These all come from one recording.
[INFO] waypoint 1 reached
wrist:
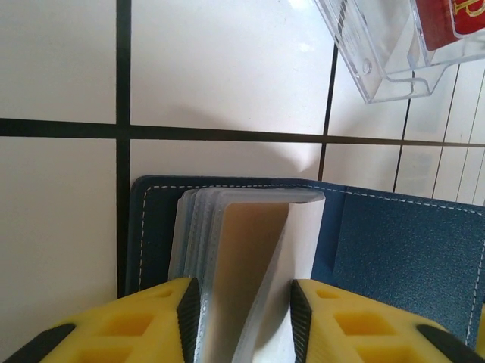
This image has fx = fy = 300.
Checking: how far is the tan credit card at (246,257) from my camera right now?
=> About 87mm.
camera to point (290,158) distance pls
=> About 134mm.
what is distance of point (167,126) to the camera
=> About 92mm.
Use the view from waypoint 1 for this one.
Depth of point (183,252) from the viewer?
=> About 96mm.
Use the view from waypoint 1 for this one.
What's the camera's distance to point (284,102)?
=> About 124mm.
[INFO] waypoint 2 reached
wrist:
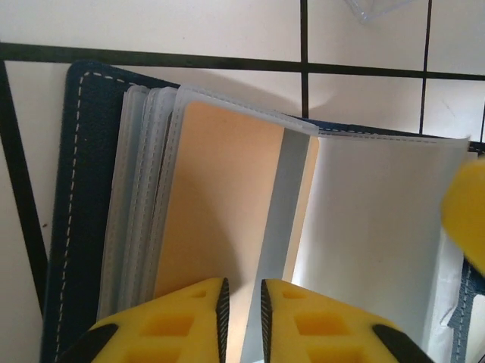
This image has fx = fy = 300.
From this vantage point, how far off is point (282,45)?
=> About 113mm.
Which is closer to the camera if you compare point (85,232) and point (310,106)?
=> Point (85,232).
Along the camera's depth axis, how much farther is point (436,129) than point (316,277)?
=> About 53mm.
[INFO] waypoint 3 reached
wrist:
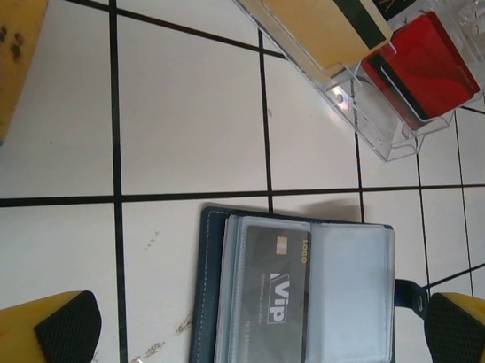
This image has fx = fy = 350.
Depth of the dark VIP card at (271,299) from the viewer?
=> About 214mm.
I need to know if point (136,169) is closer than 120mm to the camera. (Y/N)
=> N.
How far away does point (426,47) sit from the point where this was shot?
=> About 250mm.
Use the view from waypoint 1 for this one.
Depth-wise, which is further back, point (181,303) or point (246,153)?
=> Point (246,153).
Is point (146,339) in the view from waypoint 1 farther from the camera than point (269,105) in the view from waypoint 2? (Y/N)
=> N.
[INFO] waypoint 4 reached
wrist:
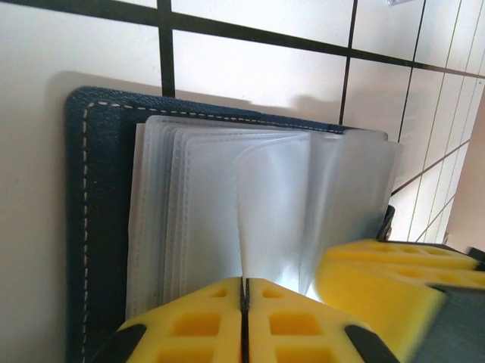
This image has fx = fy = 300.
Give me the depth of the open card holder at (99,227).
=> About 70mm.
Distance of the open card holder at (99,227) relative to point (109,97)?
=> About 30mm.
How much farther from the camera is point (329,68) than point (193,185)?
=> About 50mm.
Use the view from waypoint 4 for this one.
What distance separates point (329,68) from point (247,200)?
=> About 74mm.
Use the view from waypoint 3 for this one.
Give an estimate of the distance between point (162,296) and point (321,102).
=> About 184mm.
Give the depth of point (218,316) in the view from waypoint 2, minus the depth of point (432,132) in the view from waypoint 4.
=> -226mm.
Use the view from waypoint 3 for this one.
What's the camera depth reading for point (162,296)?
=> About 188mm.
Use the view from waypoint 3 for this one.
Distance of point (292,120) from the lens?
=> About 254mm.
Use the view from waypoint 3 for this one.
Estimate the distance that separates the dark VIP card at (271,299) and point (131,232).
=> About 93mm.
